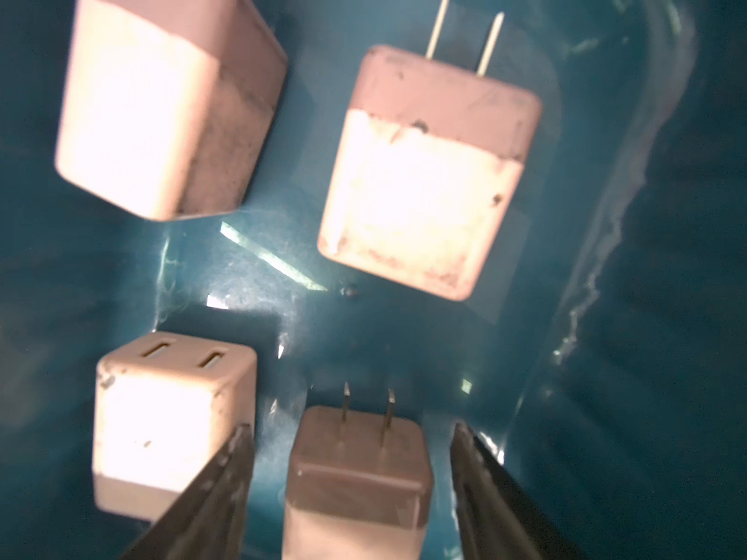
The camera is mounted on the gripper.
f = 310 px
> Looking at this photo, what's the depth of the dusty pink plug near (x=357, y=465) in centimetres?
approximately 8.7 centimetres
